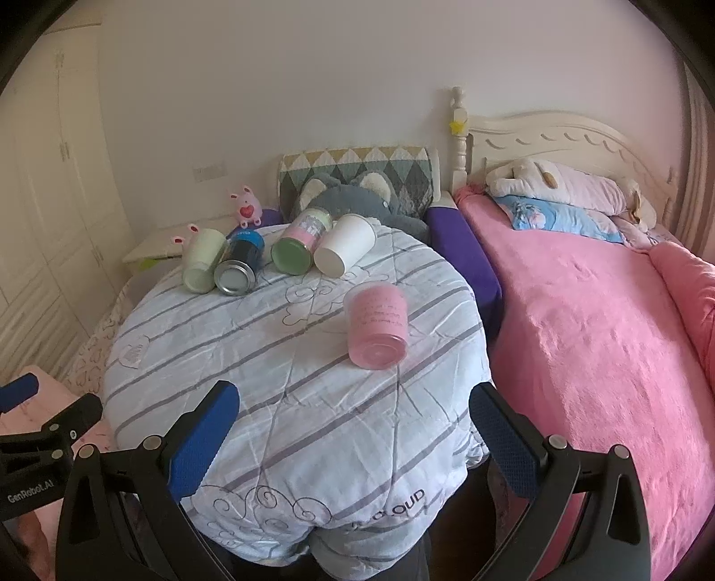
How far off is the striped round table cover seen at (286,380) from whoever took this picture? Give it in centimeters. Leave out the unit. 26.5
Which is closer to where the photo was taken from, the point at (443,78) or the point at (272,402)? point at (272,402)
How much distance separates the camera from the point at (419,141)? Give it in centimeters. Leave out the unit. 109.4
